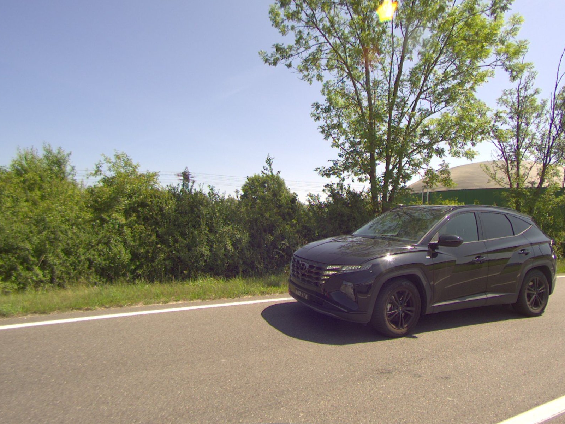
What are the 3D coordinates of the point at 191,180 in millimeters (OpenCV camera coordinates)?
(-2312, -772, 8816)

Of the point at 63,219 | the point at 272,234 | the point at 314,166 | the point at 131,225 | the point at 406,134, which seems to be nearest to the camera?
the point at 63,219

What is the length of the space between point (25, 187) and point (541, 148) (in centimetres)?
1703

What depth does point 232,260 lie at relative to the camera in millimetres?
8065

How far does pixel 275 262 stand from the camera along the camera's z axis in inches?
347

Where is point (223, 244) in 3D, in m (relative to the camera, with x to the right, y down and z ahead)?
(-1.40, 0.74, 8.21)

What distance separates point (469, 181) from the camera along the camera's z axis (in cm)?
3280

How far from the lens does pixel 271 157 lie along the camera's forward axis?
386 inches

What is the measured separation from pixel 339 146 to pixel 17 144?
437 inches

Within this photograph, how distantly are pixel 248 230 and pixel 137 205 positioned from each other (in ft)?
8.88

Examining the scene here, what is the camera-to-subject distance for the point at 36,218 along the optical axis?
6791mm

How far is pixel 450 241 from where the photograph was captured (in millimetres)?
4364

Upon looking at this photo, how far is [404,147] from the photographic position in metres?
9.77

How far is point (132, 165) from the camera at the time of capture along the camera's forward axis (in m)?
8.89

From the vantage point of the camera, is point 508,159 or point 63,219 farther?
point 508,159

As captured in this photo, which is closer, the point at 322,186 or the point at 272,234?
the point at 272,234

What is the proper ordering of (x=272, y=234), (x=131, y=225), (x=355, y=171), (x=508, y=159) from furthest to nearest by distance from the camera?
(x=508, y=159), (x=355, y=171), (x=272, y=234), (x=131, y=225)

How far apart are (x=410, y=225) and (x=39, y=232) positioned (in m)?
7.03

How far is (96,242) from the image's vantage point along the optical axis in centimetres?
726

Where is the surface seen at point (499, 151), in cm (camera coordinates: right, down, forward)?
(851, -230, 1369)

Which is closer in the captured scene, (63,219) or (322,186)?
(63,219)

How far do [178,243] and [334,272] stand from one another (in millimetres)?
4704

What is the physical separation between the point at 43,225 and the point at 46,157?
21.2 feet
